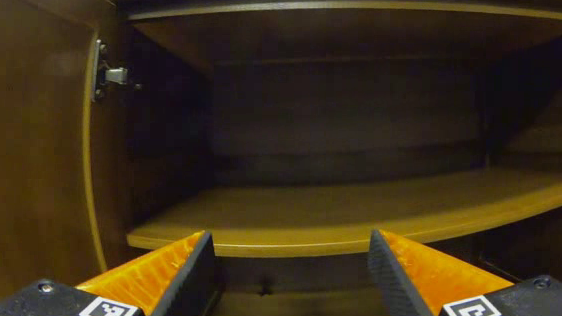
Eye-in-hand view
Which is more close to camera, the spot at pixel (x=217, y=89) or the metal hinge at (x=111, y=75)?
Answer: the metal hinge at (x=111, y=75)
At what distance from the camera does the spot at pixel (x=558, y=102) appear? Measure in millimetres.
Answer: around 320 millimetres
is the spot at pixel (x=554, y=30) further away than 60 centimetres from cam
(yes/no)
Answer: no
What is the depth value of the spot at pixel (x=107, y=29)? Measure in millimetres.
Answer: around 205 millimetres
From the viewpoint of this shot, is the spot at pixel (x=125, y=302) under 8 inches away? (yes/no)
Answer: yes
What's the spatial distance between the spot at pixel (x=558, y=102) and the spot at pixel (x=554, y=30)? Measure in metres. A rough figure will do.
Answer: around 0.13 metres
